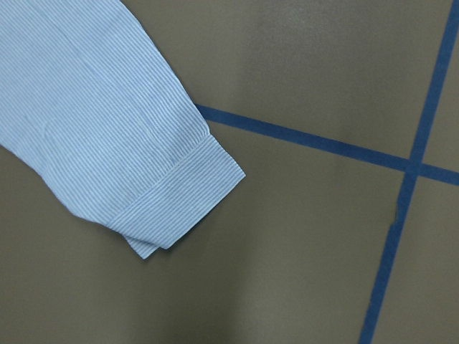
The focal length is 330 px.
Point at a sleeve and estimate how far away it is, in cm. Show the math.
Pixel: (97, 114)
Edges: (33, 168), (162, 59)
Apparent size = √((162 − 33)² + (168 − 59)²) = 169 px
Physical size ≈ 13.4 cm
Distance = focal length × physical size / apparent size = 330 × 13.4 / 169 = 26.2 cm
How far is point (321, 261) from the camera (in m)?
0.258
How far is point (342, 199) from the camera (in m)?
0.256
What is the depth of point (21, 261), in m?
0.268
